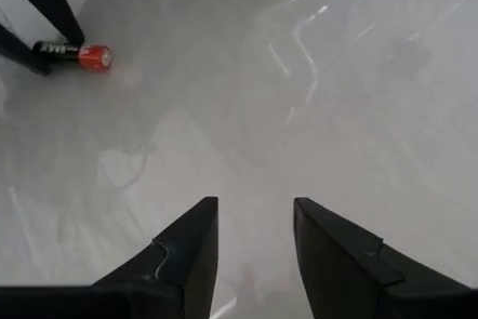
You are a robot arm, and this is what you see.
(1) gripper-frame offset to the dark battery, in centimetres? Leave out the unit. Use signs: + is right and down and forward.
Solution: (-9.0, -3.4, +12.2)
